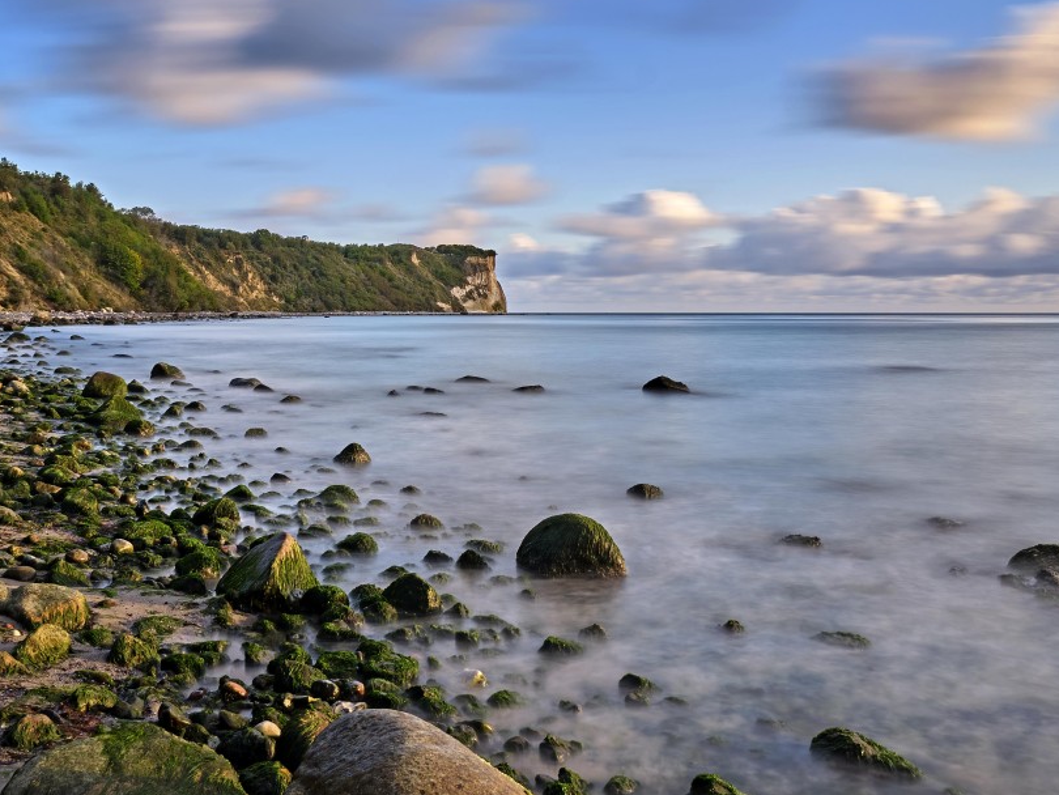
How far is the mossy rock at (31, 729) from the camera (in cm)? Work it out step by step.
Opposite edges: (2, 742), (56, 723)
Real size ≈ 30.7 cm
Apparent size = √((56 − 2)² + (742 − 723)²) = 57 px
Focal length ≈ 890 px
Distance from the camera = focal length × real size ÷ apparent size = 890 × 30.7 ÷ 57 = 479.4 cm
